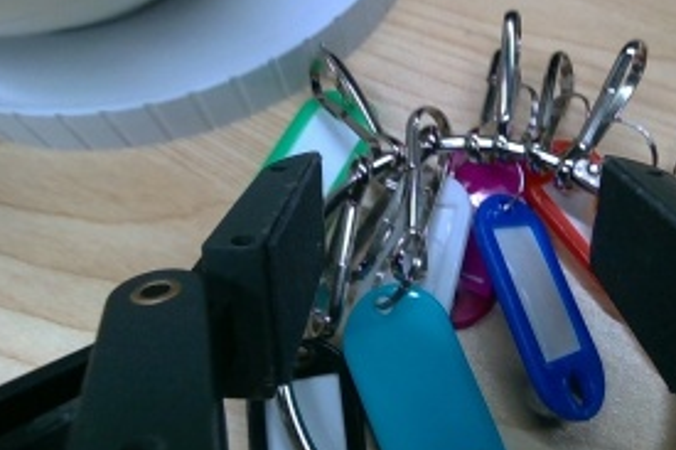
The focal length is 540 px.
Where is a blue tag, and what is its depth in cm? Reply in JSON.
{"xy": [424, 402], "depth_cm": 9.9}
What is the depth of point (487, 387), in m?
0.111
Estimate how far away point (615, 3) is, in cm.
15.8
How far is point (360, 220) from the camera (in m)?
0.109
